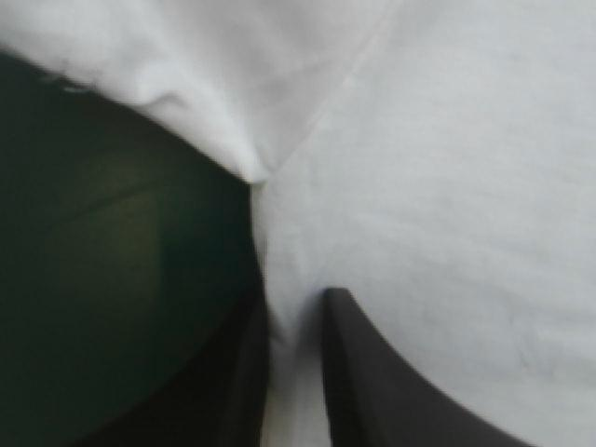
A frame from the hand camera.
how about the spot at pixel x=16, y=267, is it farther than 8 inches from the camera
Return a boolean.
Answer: false
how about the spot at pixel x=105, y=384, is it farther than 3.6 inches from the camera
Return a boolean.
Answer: true
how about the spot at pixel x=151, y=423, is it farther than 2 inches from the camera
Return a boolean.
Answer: true
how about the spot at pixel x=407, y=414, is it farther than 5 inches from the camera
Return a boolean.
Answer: false
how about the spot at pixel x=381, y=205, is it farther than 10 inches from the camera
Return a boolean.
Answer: false
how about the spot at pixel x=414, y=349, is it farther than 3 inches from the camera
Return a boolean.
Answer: true
